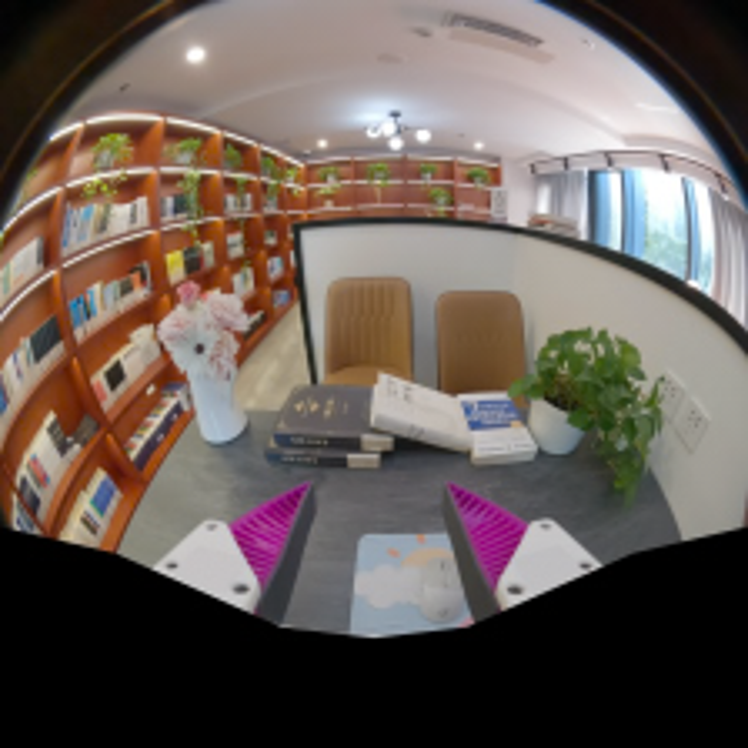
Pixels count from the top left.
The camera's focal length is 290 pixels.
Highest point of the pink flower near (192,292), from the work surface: 14 inches
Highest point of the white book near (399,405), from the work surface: 4 inches
